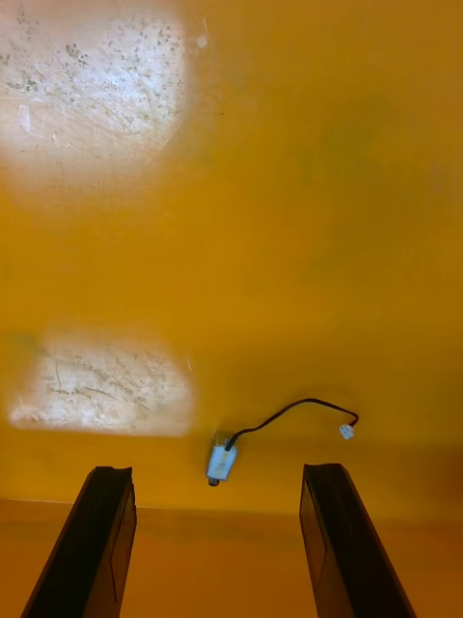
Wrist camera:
<question>For the spot at pixel 367,306 and the spot at pixel 157,463, whose distance to the camera is larger?</question>
<answer>spot at pixel 157,463</answer>
<question>Which is farther from the spot the photo was taken from, the spot at pixel 210,46 or the spot at pixel 314,249?</question>
<answer>spot at pixel 314,249</answer>
<question>What distance separates the spot at pixel 149,333 from the camera? (in mm) Number only.</question>
<answer>164</answer>
<question>Range to the spot at pixel 205,542? (in mm) Number only.</question>
<answer>192</answer>
